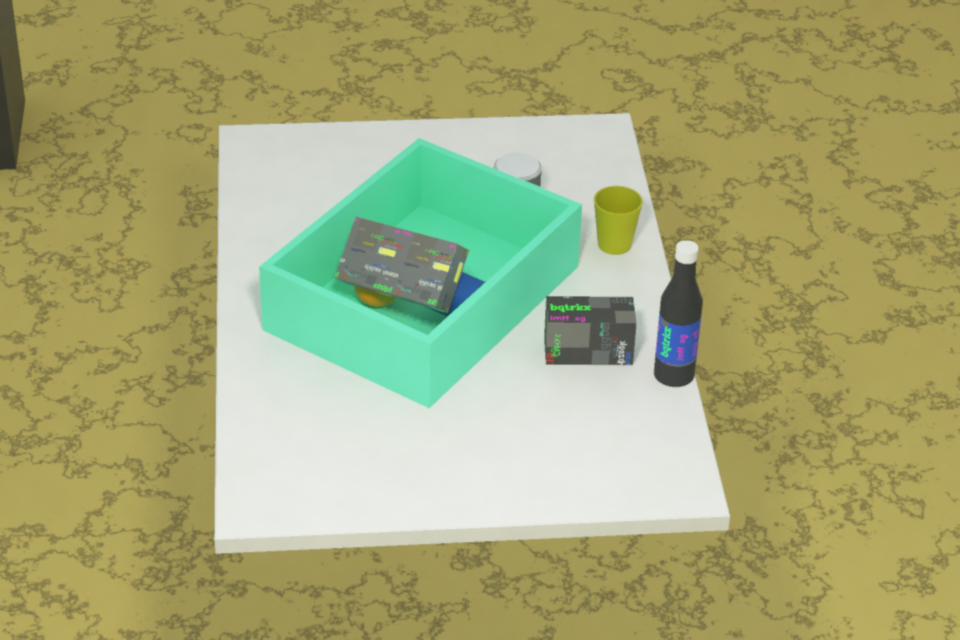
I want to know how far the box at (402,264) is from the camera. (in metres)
That's 3.12 metres.
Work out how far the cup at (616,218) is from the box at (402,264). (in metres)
About 0.37 metres apart.
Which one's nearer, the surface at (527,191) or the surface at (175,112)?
That's the surface at (527,191).
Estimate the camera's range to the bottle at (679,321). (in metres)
The camera is 3.04 metres from the bottle at (679,321).
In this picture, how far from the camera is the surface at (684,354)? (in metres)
Maybe 3.08 metres.
